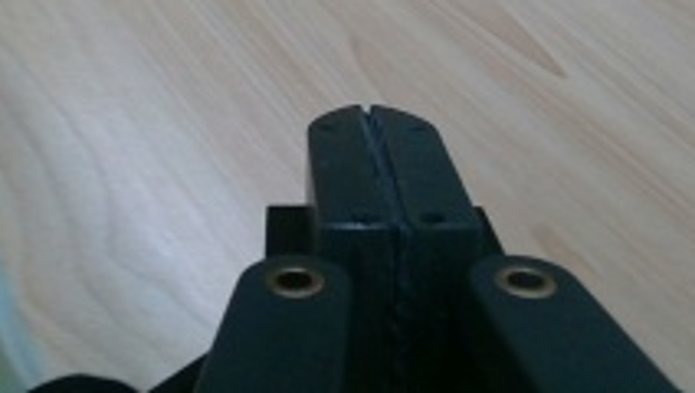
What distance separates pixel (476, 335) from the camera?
7.1cm.
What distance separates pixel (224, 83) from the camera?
23.8cm.
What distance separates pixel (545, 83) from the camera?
25.2cm.
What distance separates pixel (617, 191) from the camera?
23.4cm.
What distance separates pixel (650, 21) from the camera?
27.1cm.
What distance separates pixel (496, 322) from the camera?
6.7cm.
